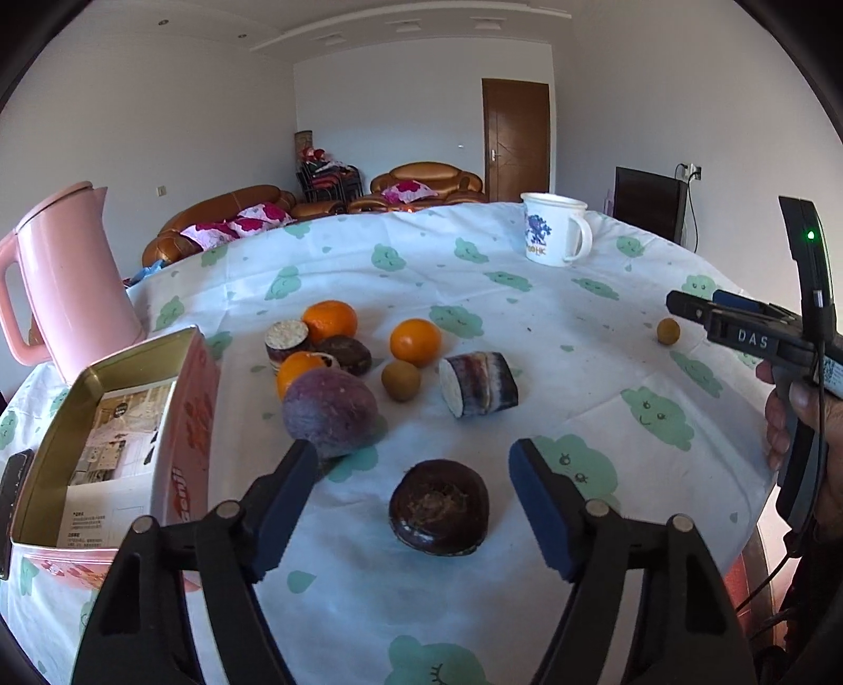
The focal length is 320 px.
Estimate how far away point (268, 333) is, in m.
0.226
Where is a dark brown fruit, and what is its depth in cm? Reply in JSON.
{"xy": [352, 355], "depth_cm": 22.2}
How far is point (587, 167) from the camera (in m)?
2.578
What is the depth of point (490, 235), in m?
0.469
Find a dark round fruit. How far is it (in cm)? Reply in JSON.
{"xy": [440, 502], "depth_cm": 11.7}
